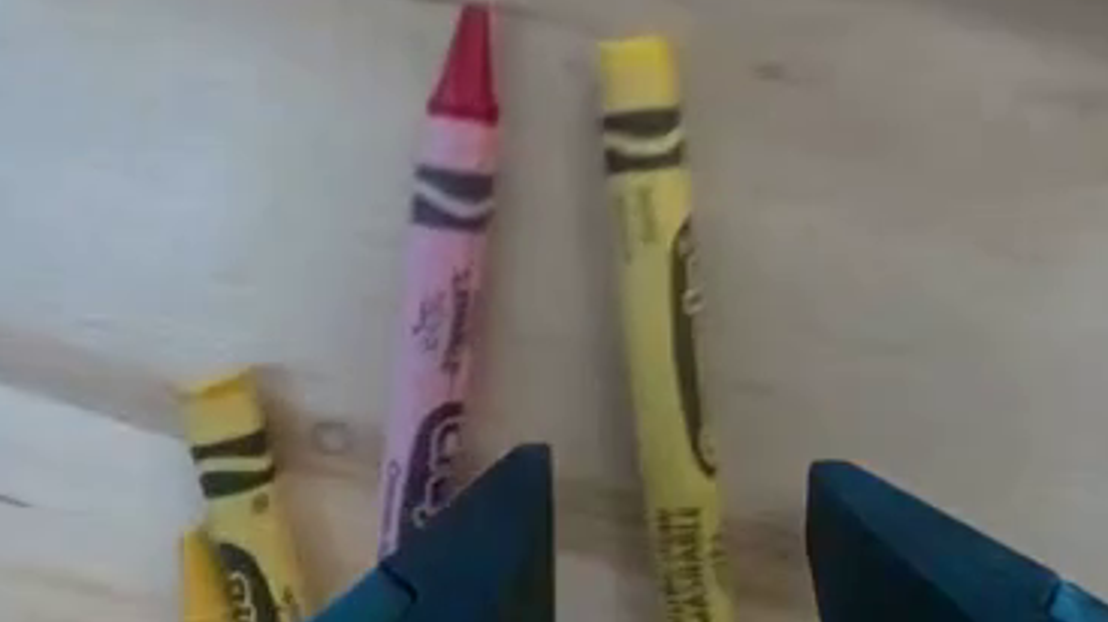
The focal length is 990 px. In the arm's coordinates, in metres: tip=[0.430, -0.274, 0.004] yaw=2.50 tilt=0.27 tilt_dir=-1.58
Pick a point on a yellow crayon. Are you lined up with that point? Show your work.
Yellow crayon: pixel (665, 357)
Going straight down, the gripper lands at: (709, 485)
Error right in the image ≈ -0.005 m
Error up in the image ≈ 0.015 m
Image right, in the arm's axes = (cos(yaw), sin(yaw)) = (cos(2.50), sin(2.50)) = (-0.801, 0.598)
Image up, in the arm's axes = (-sin(yaw), cos(yaw)) = (-0.598, -0.801)
Move = error right × image right + error up × image up = -0.005 × (-0.801, 0.598) + 0.015 × (-0.598, -0.801) = (-0.005, -0.015) m
Goal = tip + move = (0.430, -0.274) + (-0.005, -0.015) = (0.425, -0.289) m
Distance to move = √((-0.005)² + (-0.015)²) = 0.016 m
Lined up (within 0.02 m)? 0.016 < 0.02, so yes
